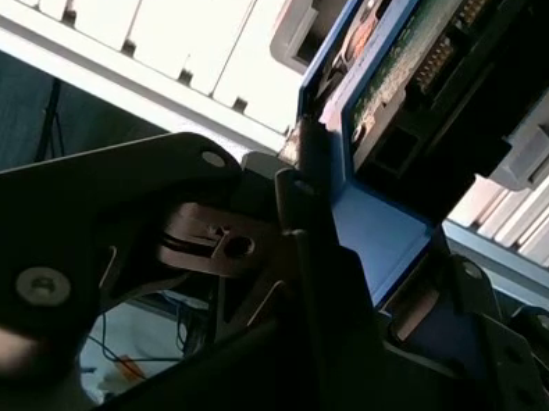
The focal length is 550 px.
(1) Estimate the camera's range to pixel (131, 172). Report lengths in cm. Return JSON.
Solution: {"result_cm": 9.8}
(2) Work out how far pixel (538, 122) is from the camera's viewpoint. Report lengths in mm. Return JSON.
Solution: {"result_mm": 358}
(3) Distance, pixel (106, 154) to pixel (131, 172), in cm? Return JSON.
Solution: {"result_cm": 0.6}
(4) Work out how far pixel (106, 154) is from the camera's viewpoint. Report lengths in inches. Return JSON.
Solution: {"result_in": 3.9}
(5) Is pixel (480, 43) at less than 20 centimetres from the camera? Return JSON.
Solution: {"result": true}
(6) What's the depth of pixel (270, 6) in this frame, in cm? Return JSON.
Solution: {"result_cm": 34.4}
